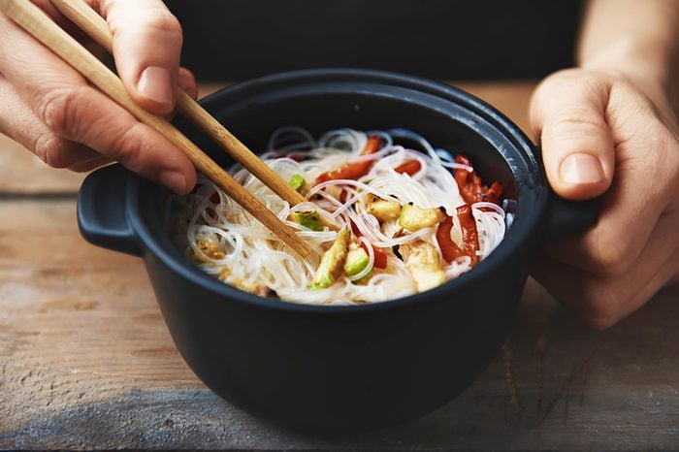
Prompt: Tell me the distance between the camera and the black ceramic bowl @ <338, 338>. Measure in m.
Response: It's about 0.354 m away.

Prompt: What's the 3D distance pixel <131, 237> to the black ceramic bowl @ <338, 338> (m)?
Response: approx 0.080 m

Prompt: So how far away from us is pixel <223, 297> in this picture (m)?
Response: I'd say 0.351 m.

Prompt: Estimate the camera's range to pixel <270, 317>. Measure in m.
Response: Roughly 0.350 m from the viewpoint.

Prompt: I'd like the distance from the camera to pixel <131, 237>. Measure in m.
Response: Looks like 0.378 m.

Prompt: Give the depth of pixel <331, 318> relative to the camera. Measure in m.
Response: Approximately 0.348 m.

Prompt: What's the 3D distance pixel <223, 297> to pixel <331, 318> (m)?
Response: That's roughly 0.034 m.

